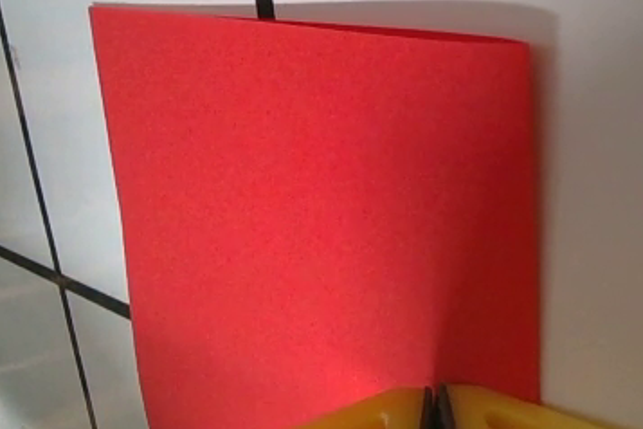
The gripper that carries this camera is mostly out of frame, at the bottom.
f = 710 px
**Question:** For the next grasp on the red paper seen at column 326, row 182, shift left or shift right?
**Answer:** left

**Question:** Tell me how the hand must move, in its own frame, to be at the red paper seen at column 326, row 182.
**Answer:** 15 mm left, then 27 mm up, then 17 mm forward

